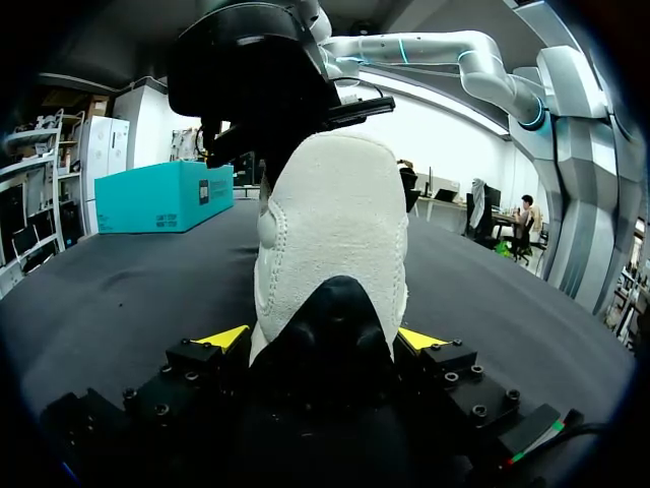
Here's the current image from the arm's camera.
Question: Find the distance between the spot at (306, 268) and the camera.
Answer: 0.08 m

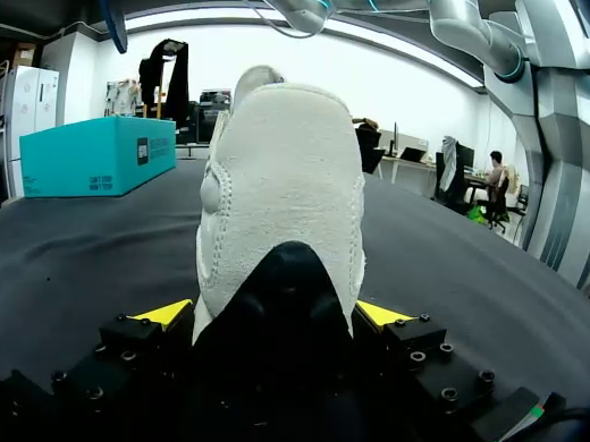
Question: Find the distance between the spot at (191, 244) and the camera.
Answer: 0.21 m

